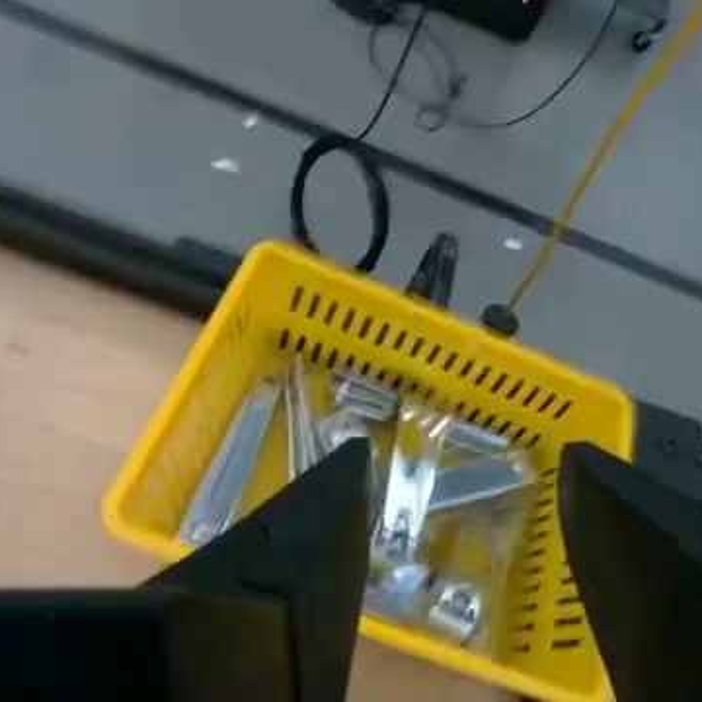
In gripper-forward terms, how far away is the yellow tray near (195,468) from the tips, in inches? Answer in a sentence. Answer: Counting only the direction the gripper points, the yellow tray near (195,468) is ahead of the jaw tips by 3.5in.
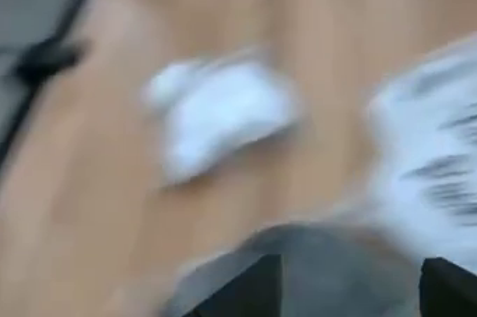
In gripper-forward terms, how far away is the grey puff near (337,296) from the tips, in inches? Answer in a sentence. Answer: Counting only the direction the gripper points, the grey puff near (337,296) is ahead of the jaw tips by 2.8in.
